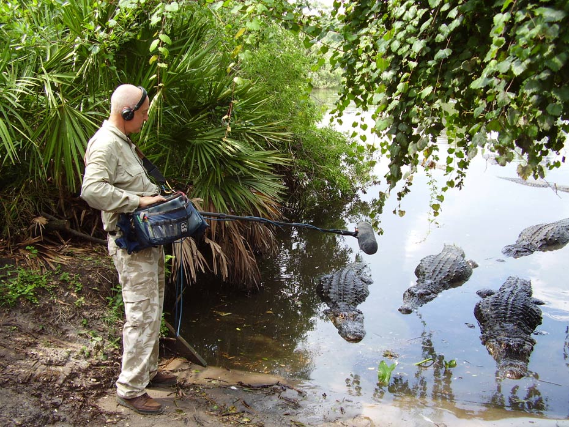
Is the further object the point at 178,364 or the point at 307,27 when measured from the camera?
the point at 178,364

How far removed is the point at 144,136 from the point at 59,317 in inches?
67.1

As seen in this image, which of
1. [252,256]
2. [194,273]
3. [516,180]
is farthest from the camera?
[516,180]

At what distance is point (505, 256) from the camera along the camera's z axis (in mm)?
7734

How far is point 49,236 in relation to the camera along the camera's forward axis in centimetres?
441

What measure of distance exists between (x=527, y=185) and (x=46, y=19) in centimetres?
1173

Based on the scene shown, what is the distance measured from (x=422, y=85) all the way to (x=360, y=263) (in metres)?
5.09

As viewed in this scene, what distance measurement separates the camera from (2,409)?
268 centimetres

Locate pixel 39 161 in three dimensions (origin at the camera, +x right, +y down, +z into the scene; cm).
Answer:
(-215, -46, 417)

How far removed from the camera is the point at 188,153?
4707mm

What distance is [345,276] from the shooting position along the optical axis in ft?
20.8

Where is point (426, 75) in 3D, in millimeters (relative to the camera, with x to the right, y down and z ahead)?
(669, -652, 2248)

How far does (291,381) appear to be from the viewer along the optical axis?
4066 mm

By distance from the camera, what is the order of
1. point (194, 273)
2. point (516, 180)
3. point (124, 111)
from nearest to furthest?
point (124, 111), point (194, 273), point (516, 180)

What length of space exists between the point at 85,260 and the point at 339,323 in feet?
9.06

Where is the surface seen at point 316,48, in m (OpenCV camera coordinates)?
(0.63, -3.29, 9.51)

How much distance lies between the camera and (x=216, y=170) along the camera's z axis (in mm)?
4809

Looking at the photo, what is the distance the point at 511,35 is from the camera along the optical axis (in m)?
1.70

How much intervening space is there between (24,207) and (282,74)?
4113 millimetres

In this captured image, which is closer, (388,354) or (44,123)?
(44,123)

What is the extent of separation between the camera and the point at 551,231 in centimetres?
822

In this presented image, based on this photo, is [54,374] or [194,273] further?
[194,273]

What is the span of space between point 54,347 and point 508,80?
3212 mm
